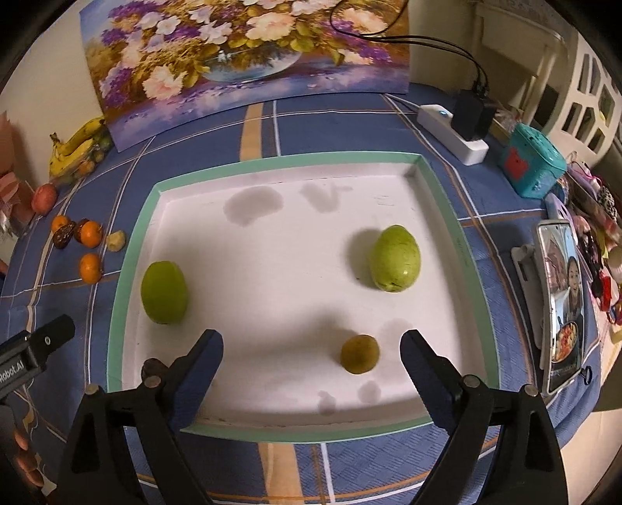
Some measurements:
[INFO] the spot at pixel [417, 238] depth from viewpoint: 20 cm
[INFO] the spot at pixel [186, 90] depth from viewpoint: 29 cm
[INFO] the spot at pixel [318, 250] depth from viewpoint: 20 cm
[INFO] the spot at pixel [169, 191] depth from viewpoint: 22 cm
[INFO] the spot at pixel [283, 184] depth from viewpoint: 23 cm
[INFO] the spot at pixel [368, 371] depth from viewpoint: 15 cm
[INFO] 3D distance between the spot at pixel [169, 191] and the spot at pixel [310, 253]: 18 cm
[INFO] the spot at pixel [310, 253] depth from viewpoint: 19 cm
